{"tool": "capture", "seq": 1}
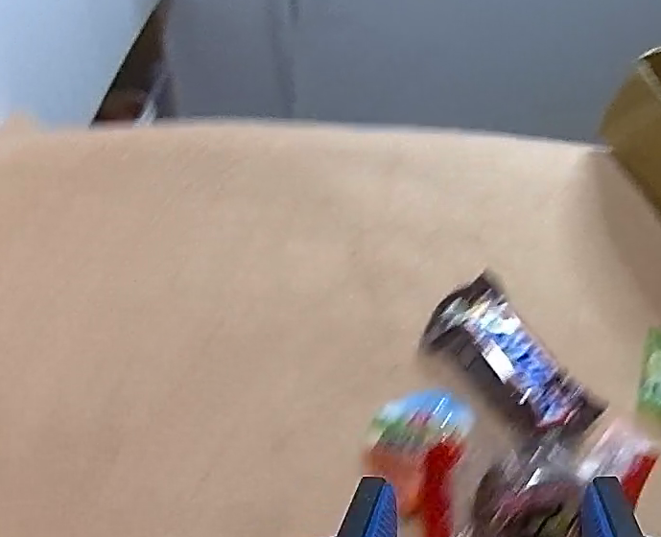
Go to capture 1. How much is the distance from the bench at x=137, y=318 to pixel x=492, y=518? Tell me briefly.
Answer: roughly 17.0 cm
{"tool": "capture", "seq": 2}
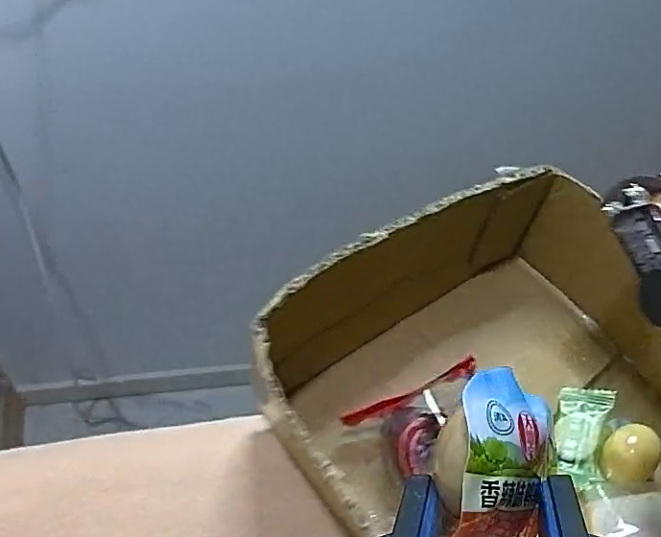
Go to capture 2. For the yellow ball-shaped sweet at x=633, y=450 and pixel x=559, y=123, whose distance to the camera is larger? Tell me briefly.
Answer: Pixel x=559, y=123, it's more distant.
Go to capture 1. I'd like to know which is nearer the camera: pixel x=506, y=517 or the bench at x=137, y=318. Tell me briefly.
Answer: It's pixel x=506, y=517.
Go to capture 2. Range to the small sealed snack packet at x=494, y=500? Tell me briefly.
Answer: I'd say 9.8 cm.
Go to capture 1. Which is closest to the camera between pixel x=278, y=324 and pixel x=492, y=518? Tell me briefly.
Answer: Going with pixel x=492, y=518.
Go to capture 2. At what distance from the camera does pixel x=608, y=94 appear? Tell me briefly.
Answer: Pixel x=608, y=94 sits about 60.0 cm away.
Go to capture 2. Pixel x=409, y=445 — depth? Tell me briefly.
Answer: Roughly 19.1 cm.
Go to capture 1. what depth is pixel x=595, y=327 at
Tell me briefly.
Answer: Estimated at 25.3 cm.
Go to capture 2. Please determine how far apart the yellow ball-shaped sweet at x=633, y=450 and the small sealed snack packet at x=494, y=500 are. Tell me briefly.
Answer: Around 15.2 cm, point to point.
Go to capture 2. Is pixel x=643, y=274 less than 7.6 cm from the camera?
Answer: No.
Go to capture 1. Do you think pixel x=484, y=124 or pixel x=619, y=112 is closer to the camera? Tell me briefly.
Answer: Should be pixel x=619, y=112.
